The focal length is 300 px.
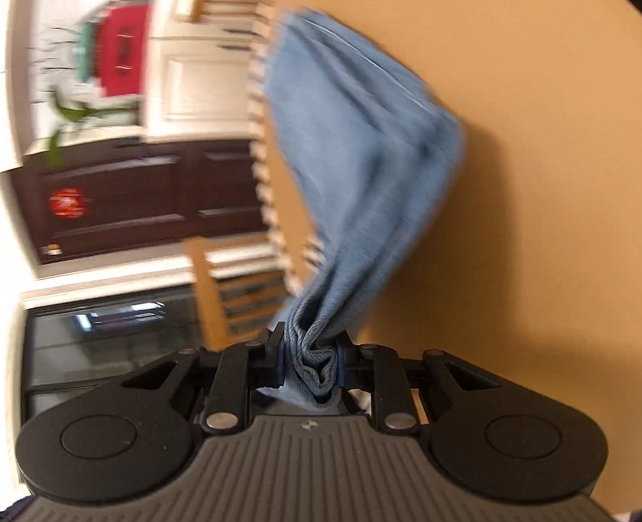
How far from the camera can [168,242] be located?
6.360 ft

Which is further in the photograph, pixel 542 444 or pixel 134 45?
pixel 134 45

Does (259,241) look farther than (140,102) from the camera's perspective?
Yes

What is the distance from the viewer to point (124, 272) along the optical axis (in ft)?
5.629

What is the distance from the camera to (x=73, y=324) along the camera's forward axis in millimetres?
1526

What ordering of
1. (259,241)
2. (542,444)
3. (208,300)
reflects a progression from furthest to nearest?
(259,241) → (208,300) → (542,444)

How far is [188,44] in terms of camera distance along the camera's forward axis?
0.816 metres

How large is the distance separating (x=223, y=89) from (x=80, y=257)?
157.5 centimetres

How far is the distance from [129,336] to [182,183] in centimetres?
109.7

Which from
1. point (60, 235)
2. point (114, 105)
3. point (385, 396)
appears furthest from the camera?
point (60, 235)

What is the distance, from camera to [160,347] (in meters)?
1.776

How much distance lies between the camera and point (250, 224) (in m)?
2.186

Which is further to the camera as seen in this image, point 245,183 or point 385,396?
point 245,183

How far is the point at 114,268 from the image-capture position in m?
1.670

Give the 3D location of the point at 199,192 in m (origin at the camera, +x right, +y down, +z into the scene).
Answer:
(-0.788, -0.453, 1.807)

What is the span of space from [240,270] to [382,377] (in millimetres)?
2180

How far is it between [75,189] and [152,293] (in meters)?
0.911

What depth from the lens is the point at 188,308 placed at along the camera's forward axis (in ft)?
6.484

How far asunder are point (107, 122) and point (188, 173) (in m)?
0.705

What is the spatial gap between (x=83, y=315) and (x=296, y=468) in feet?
7.421

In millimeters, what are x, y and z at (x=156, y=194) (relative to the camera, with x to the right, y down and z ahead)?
(-1032, -426, 1651)

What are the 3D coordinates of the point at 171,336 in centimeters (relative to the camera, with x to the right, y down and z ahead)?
(-102.9, 51.5, 184.2)

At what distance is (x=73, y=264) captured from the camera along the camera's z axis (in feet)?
5.125
